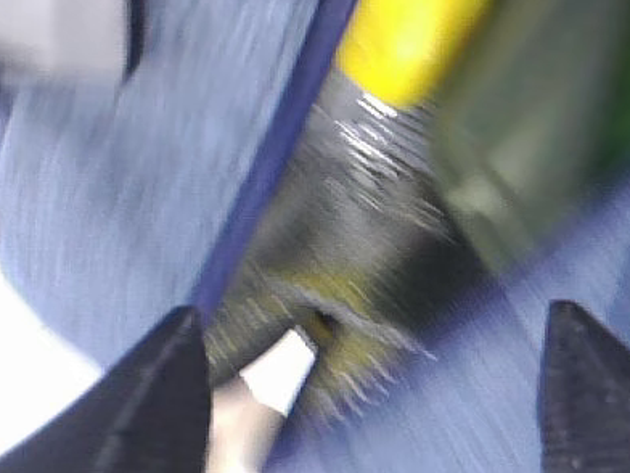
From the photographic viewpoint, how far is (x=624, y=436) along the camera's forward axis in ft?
0.287

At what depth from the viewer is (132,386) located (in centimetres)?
9.6

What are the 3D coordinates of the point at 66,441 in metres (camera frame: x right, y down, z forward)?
(-0.025, 0.021, 0.086)

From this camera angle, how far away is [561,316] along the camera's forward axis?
11.2 cm

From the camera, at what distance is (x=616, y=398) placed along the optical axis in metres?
0.090

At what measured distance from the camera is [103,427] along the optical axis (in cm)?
8.8

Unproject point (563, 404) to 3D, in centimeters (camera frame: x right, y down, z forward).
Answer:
(3.4, 2.3, 10.8)

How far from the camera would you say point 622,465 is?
8.8cm

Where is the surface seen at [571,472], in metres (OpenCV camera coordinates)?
(0.035, 0.032, 0.107)

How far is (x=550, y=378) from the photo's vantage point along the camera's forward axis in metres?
0.114

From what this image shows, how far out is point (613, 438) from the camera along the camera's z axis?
9.1cm

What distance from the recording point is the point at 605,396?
0.305ft
